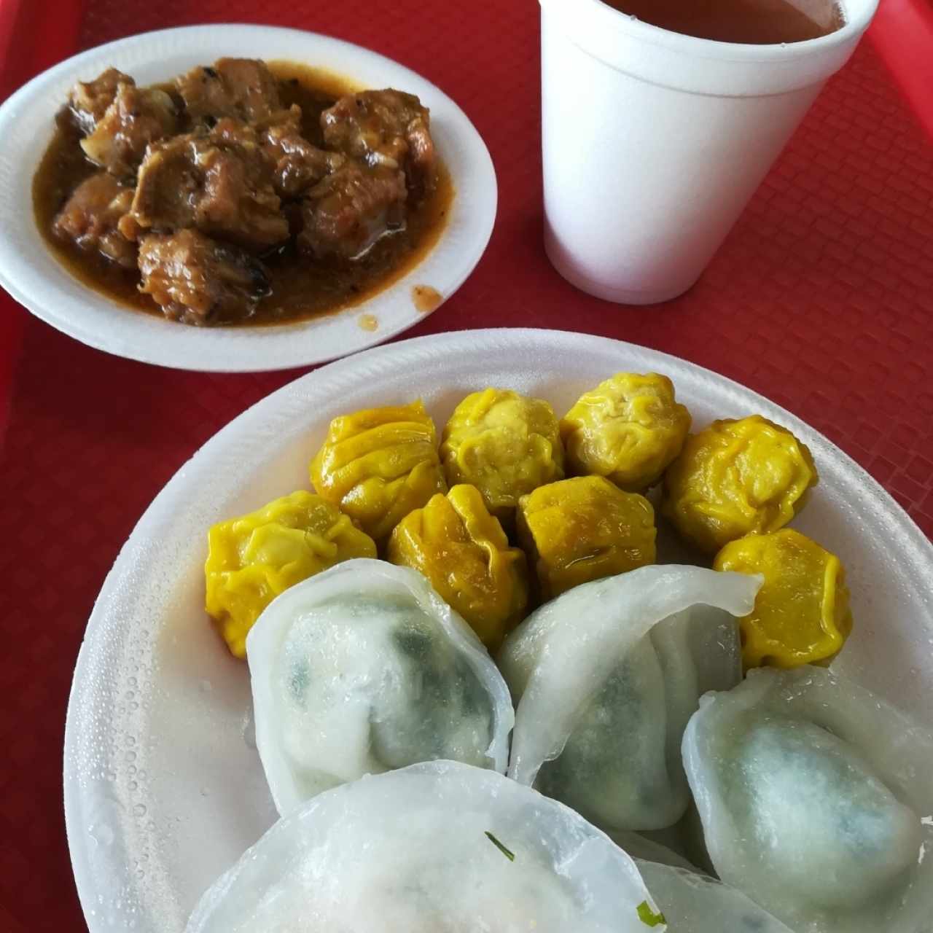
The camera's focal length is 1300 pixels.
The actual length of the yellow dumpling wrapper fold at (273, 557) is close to 3.8 cm.
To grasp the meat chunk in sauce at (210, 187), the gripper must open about 4.2 cm.
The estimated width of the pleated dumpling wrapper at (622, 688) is 6.0 cm.
